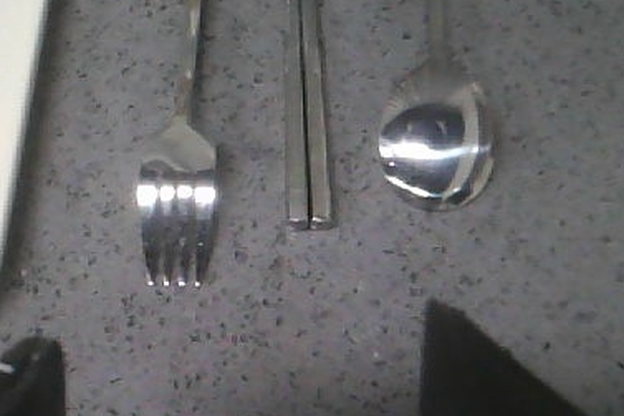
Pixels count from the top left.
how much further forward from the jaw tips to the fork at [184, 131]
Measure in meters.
0.161 m along the approach axis.

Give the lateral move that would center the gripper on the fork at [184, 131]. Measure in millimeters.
20 mm left or so.

